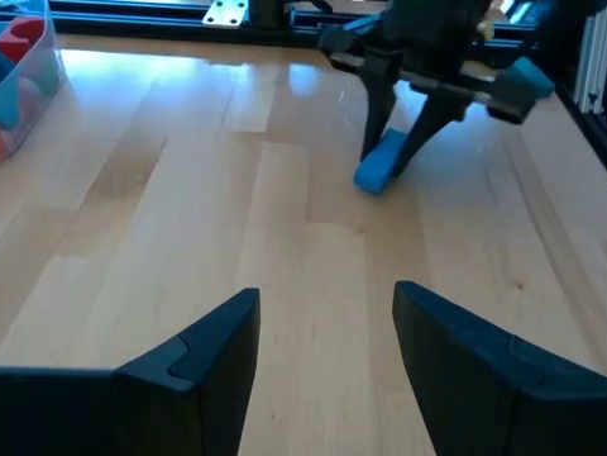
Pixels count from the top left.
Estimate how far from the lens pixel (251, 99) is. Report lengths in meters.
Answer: The camera is 0.448 m from pixel (251, 99).
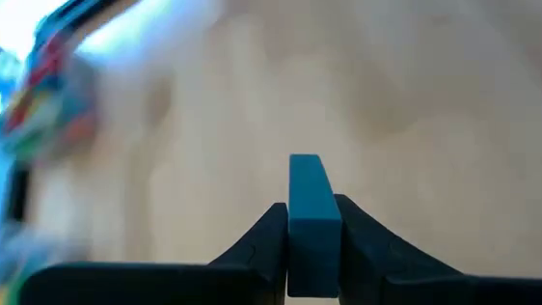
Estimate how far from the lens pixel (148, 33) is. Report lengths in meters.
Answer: The camera is 0.474 m from pixel (148, 33).
